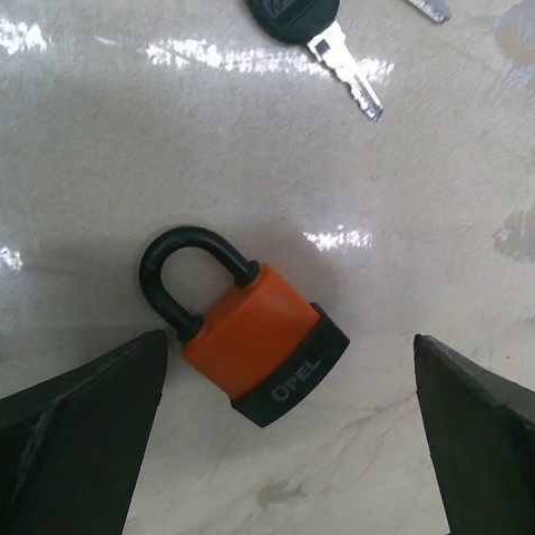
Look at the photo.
Q1. What's the distance between the gripper's fingertips and the orange padlock?
A1. 9 mm

Q2. Looking at the gripper, is the shackle off to its left or its right?
A2. left

Q3. Give the straight-line distance between the key at (303, 22) and the tool tip.
A3. 100 mm

Q4. Find the depth of the shackle.
A4. 135 mm

